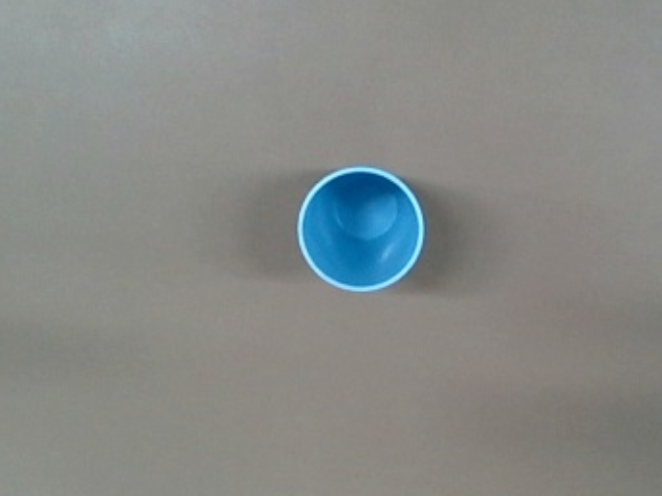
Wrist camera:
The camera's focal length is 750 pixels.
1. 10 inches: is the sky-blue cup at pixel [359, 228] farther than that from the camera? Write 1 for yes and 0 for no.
1
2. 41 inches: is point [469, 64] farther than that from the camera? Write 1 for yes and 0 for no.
0
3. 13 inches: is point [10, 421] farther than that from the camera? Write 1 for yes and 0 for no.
1
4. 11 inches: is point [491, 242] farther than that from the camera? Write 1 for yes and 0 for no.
1
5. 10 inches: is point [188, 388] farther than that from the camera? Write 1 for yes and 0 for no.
1
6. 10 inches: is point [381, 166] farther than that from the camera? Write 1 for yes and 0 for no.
1
